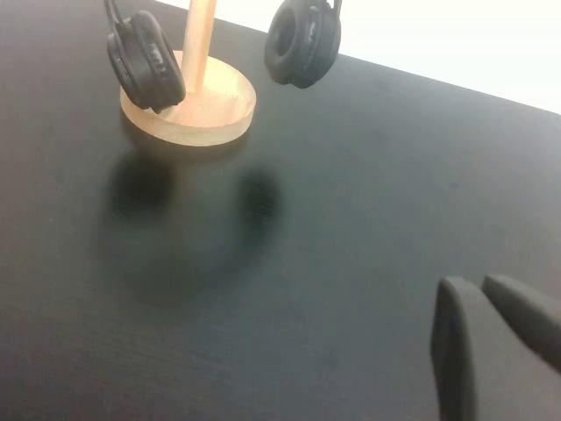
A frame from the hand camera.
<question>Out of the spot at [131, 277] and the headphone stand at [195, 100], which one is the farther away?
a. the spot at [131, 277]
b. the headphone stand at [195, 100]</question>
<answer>b</answer>
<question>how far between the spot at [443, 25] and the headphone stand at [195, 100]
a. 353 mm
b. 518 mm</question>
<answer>a</answer>
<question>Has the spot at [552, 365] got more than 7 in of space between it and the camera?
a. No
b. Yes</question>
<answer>a</answer>
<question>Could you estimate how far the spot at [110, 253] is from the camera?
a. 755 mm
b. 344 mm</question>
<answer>b</answer>
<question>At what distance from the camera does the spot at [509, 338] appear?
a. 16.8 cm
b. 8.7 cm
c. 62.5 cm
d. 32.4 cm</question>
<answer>b</answer>
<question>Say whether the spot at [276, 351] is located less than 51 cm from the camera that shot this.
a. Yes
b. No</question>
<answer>a</answer>
